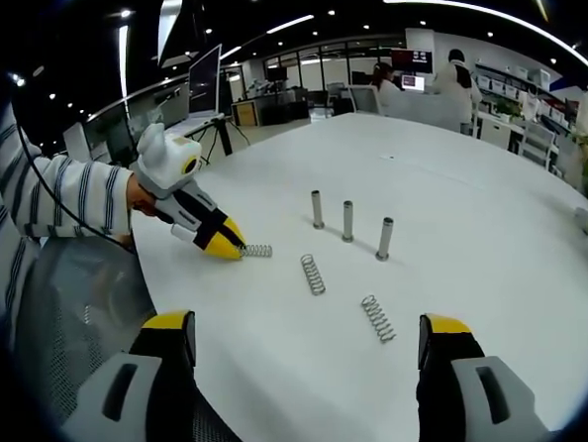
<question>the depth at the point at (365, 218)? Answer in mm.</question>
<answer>The point at (365, 218) sits about 313 mm away.</answer>
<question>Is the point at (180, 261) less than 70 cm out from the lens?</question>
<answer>Yes.</answer>
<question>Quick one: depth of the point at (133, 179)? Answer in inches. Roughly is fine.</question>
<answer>I'd say 9 in.</answer>
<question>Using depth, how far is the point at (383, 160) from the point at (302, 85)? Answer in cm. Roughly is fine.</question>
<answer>Close to 555 cm.</answer>
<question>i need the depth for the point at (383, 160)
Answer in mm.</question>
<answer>The point at (383, 160) sits about 486 mm away.</answer>
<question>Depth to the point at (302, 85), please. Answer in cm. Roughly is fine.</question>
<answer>Roughly 481 cm.</answer>
